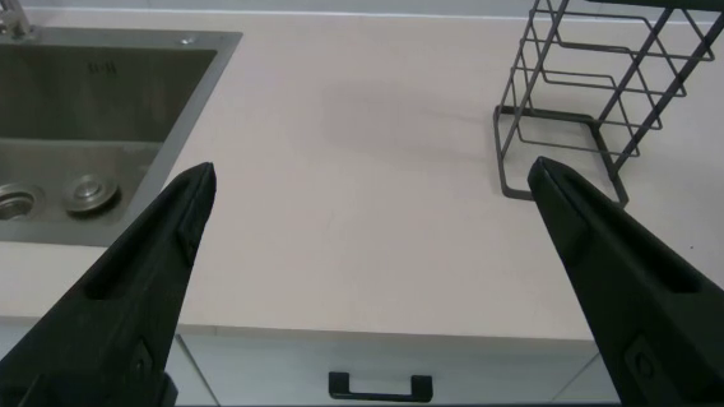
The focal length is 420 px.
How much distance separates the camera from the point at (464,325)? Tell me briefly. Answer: Estimated at 13in.
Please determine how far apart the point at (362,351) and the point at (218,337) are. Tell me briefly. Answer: Looks like 5in.
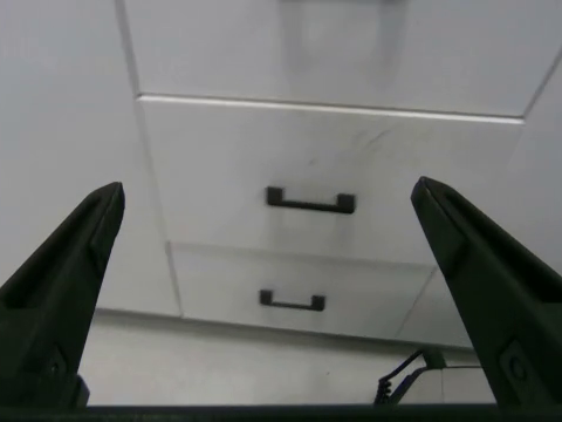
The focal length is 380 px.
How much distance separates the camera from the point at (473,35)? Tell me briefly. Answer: Estimated at 13in.
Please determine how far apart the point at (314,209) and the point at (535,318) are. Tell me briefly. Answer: Looks like 15in.
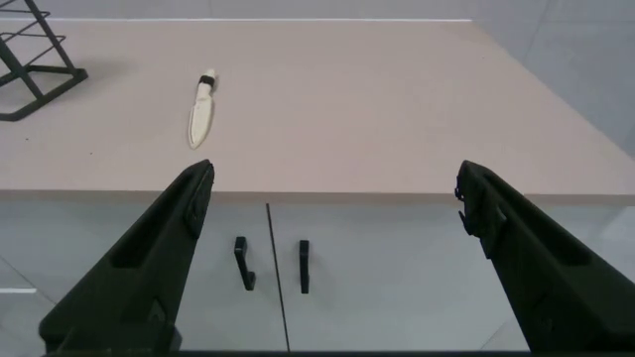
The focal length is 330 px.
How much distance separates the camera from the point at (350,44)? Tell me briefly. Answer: Estimated at 26in.
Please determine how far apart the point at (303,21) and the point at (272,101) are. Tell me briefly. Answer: Looks like 14in.
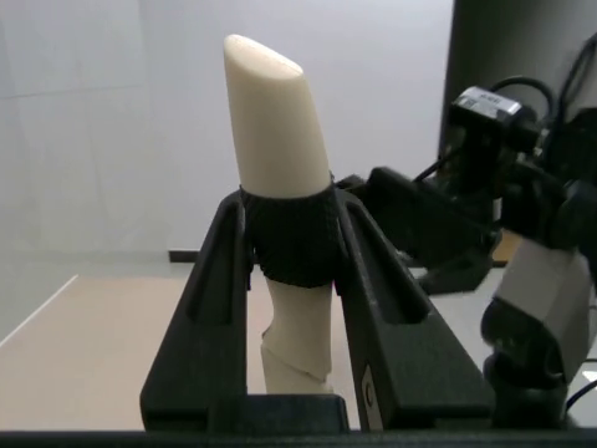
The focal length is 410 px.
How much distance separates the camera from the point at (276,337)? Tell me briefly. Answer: Estimated at 5in.
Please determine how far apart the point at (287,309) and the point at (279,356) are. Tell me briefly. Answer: Looks like 1in.
